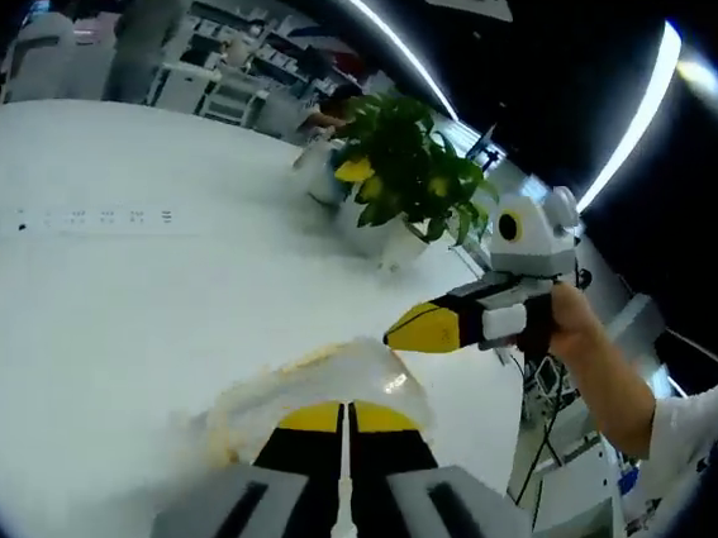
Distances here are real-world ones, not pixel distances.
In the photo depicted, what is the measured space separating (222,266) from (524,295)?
0.31 metres

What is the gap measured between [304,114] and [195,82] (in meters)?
1.54

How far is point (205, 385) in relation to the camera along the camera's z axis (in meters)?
0.18

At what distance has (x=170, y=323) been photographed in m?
0.19

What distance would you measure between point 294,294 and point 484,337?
24.2 centimetres

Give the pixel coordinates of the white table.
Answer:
(110, 305)

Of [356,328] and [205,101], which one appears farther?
[205,101]

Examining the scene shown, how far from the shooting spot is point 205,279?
258mm

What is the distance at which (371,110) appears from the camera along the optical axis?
0.40 m

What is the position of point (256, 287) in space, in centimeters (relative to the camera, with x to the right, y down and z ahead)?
(-12.1, 2.2, 30.0)

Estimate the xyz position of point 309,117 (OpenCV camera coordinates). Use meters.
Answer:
(-0.262, -0.838, 1.283)

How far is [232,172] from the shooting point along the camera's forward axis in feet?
1.57

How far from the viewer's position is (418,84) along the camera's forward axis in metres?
4.75

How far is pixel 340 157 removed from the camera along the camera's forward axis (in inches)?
22.41

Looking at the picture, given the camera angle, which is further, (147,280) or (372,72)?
(372,72)

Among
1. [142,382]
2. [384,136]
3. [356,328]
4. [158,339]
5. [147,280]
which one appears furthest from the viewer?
[384,136]

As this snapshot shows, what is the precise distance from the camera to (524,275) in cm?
19.6

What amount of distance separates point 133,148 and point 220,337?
0.41m
